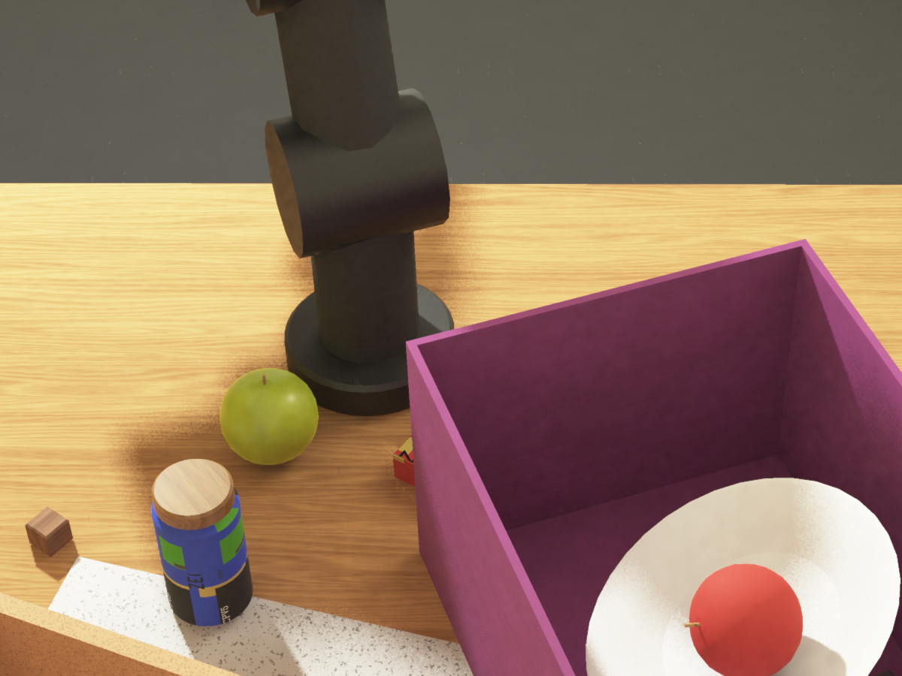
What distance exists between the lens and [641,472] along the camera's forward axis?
1.574 m

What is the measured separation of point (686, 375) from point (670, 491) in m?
0.117

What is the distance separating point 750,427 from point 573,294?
0.798 ft

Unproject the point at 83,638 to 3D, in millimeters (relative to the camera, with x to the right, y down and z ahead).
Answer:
(-231, 188, 1294)

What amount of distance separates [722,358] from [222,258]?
50.3cm

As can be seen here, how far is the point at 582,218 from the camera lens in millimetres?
1833

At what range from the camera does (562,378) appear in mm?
1474

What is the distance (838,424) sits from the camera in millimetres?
1481

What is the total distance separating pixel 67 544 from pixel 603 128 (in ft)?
5.893

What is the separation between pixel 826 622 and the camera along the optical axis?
129.5cm

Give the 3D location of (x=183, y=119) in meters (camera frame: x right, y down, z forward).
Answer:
(-0.424, -0.348, 3.273)

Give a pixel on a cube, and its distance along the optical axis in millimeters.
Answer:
(49, 531), 1555 millimeters

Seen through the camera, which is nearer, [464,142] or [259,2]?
[259,2]

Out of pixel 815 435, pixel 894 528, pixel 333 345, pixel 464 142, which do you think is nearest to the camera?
pixel 894 528

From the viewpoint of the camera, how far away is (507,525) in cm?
156.3

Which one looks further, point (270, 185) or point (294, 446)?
point (270, 185)

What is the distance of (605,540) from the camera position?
1.557m

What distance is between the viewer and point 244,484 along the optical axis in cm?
161.5
